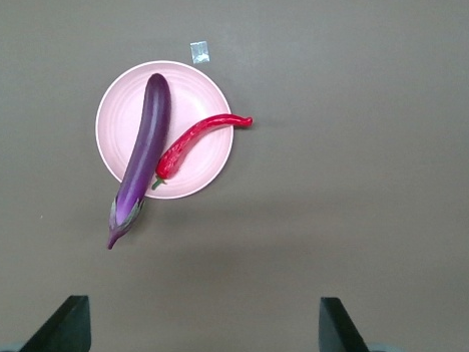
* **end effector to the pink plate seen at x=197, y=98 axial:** 412 millimetres
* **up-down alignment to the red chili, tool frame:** Up: 24 millimetres
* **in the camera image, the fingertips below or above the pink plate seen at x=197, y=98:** Below
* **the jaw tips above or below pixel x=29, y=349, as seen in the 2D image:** Above
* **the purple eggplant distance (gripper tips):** 390 millimetres
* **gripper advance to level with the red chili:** 391 millimetres
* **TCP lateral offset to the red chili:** Left: 75 millimetres
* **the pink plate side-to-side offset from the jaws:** Left: 38 millimetres
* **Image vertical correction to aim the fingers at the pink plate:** Up
